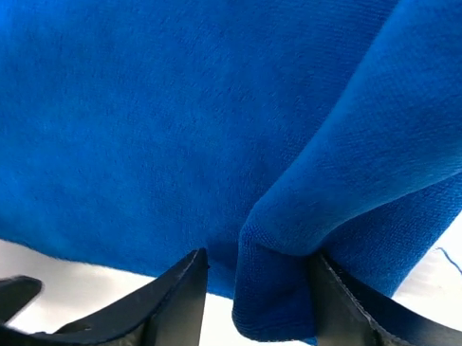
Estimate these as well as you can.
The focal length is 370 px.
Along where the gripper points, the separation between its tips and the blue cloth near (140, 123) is 29 mm.
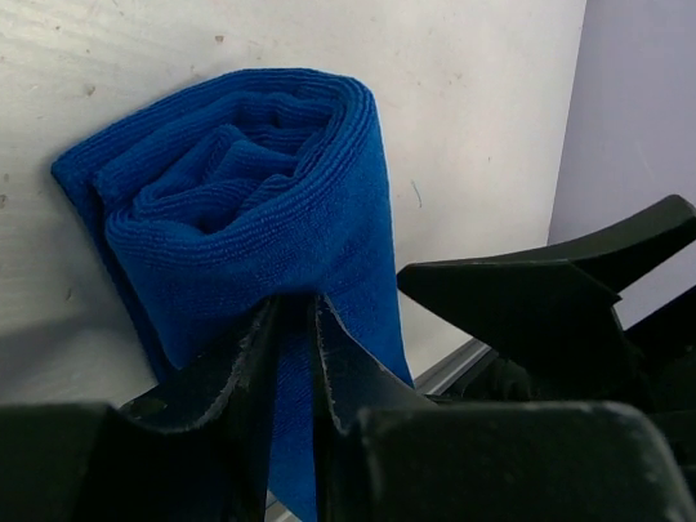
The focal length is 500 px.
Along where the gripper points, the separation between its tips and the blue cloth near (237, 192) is 12 mm.
